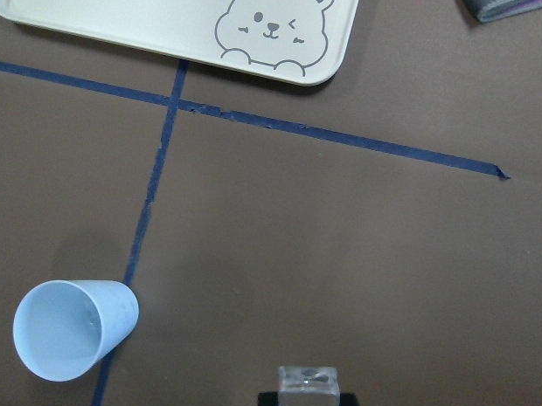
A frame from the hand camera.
From the viewpoint of this photo, the spot at pixel column 5, row 295 is 41.3 centimetres away.
The z-distance from the camera to the spot at pixel column 55, row 329 is 35.8 centimetres.
Between the spot at pixel column 93, row 363 and the spot at pixel column 349, row 197, the one that lies farther from the camera is the spot at pixel column 349, row 197.
In this image, the depth of the spot at pixel column 365, row 25 is roughly 38.4 centimetres.
Looking through the camera, the spot at pixel column 230, row 30 is about 39.8 centimetres away.
The spot at pixel column 156, row 379 has a depth from the camera of 38.6 centimetres.
